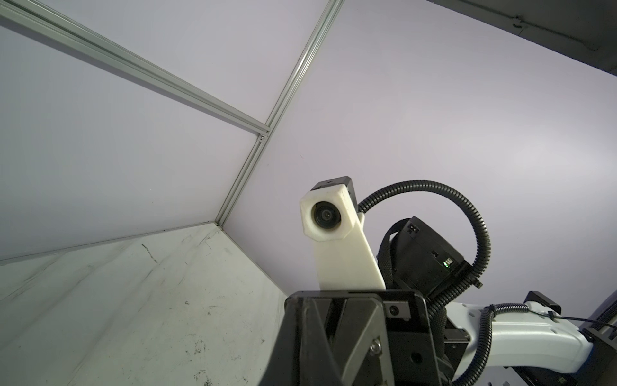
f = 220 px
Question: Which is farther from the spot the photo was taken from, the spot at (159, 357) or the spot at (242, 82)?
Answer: the spot at (242, 82)

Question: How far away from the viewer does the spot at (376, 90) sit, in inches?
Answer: 27.2in

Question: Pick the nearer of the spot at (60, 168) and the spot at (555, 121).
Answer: the spot at (60, 168)

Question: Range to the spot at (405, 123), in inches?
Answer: 26.2in

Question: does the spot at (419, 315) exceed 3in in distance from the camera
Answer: yes

